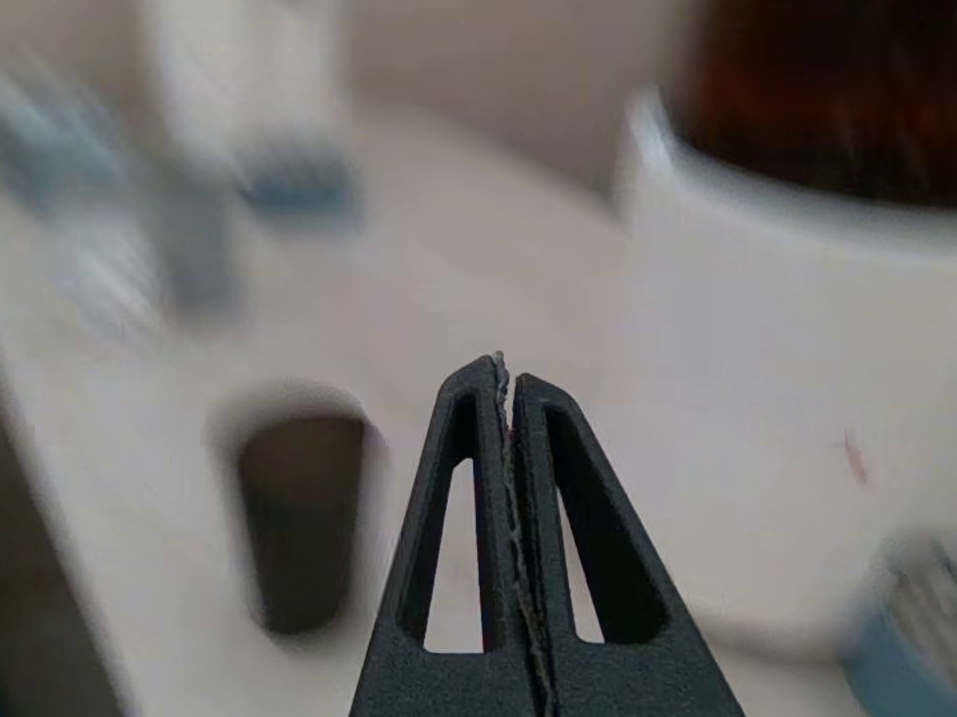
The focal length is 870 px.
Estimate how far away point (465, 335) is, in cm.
72.4
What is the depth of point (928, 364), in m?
0.36
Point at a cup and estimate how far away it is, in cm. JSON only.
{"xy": [299, 520], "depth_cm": 40.9}
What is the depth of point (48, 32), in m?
1.09
